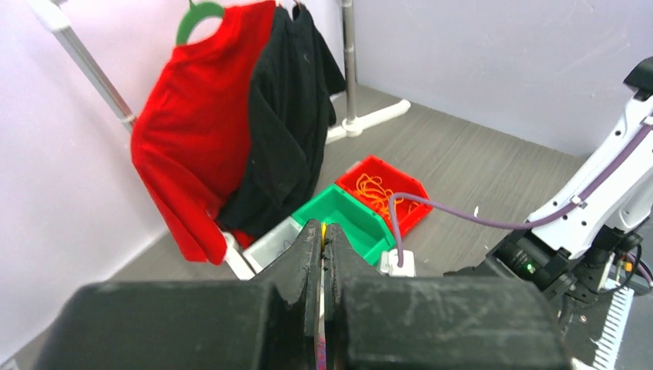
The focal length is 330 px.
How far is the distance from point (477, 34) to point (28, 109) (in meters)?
0.91

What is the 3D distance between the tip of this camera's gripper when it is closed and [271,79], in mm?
359

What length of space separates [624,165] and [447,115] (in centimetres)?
64.7

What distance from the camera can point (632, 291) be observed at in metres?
0.57

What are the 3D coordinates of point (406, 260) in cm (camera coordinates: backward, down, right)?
(-45.4, 9.9, 10.9)

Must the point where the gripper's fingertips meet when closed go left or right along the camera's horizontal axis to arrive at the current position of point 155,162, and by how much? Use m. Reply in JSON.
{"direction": "left", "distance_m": 0.241}

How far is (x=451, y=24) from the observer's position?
2.678ft

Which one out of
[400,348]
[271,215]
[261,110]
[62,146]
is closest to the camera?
[400,348]

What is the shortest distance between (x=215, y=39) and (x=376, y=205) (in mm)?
458

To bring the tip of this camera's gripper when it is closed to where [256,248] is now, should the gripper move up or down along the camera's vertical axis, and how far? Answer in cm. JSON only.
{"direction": "down", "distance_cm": 10.1}

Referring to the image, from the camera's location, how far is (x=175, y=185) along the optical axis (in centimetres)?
52.0

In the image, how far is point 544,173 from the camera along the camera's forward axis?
0.77 metres

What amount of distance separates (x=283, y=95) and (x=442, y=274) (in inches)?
17.51

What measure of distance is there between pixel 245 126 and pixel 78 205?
0.36 metres

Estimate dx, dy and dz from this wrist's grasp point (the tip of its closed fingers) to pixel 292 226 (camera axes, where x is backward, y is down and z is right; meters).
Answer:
(-0.526, 0.061, -0.066)

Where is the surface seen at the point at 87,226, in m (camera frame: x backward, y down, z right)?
(-0.670, 0.079, -0.486)

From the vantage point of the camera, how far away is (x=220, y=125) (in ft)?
1.88

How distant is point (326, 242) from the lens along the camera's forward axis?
0.380ft

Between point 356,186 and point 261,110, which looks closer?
point 261,110

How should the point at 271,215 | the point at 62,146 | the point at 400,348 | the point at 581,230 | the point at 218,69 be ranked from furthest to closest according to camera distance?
the point at 271,215 → the point at 62,146 → the point at 218,69 → the point at 581,230 → the point at 400,348

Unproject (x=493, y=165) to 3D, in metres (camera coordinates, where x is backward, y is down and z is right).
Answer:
(-0.804, -0.053, 0.405)

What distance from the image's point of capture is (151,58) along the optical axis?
631 mm

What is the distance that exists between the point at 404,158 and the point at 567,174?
368 mm

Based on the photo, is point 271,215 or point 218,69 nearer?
point 218,69

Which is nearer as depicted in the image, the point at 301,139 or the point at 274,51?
the point at 274,51

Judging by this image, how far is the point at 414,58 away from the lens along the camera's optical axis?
37.22 inches

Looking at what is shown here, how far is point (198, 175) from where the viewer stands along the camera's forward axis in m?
0.58
